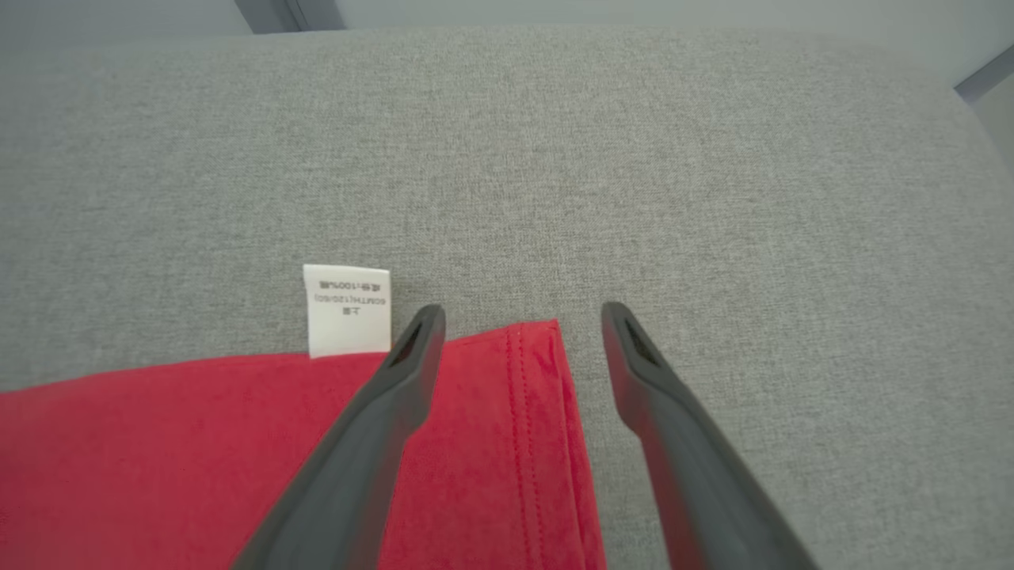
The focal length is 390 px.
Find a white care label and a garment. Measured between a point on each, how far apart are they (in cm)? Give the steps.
White care label: pixel (346, 290), depth ≈ 12.9 cm
Garment: pixel (153, 454), depth ≈ 12.2 cm
Difference across the image ≈ 8.1 cm
Depth difference = 12.9 − 12.2 = 0.7 cm
Distance = √(difference across the image² + depth difference²) = √(8.1² + 0.7²) = 8.1 cm
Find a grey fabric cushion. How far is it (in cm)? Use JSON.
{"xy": [745, 180], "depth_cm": 17.6}
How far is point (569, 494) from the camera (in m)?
0.126
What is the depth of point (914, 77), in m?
0.220
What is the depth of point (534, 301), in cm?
15.0
